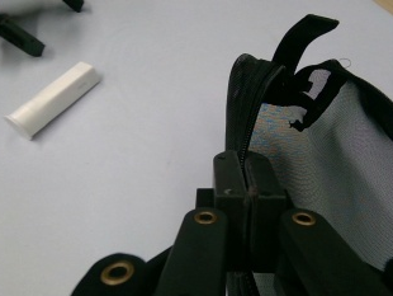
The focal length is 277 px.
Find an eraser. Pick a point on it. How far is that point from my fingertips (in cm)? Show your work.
Where the fingertips would meet: at (233, 168), depth ≈ 11.2 cm
Eraser: at (54, 98), depth ≈ 24.8 cm
Ahead = object depth - fingertip depth = 24.8 - 11.2 = 13.6 cm
Right of the fingertips ≈ -15.1 cm
Down from the fingertips ≈ -5.5 cm
Straight-line distance = √(ahead² + right² + down²) = √(13.6² + (-15.1)² + (-5.5)²) = 21.1 cm
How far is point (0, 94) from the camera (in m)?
0.284
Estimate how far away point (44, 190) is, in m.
0.219
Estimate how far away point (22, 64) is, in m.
0.309
